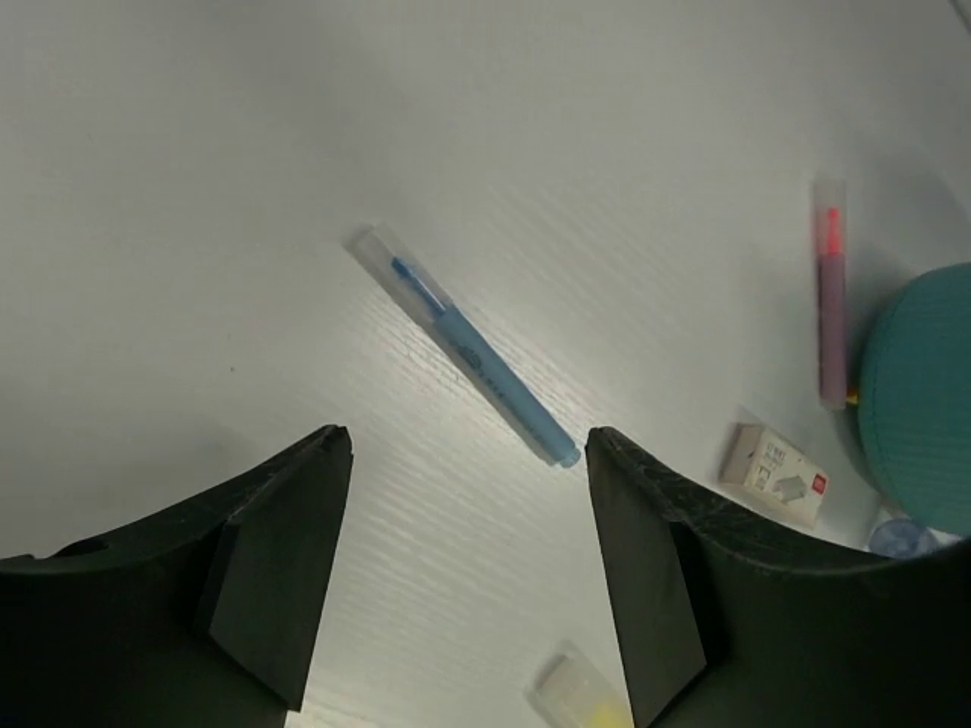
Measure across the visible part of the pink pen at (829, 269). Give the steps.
Actual span: about 12.6 cm
Opposite edges: (829, 179), (829, 407)
Span in the image = 407 - 179 = 228 px
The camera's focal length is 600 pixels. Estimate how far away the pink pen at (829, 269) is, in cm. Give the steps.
Distance from the camera = focal length * actual span / span in the image = 600 * 12.6 / 228 = 33.2 cm
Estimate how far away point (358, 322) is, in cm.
21.1
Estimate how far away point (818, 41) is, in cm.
32.4
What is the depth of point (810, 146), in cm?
31.9
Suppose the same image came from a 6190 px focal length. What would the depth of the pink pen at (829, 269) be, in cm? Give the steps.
Distance from the camera = focal length * actual span / span in the image = 6190 * 12.6 / 228 = 342.1 cm
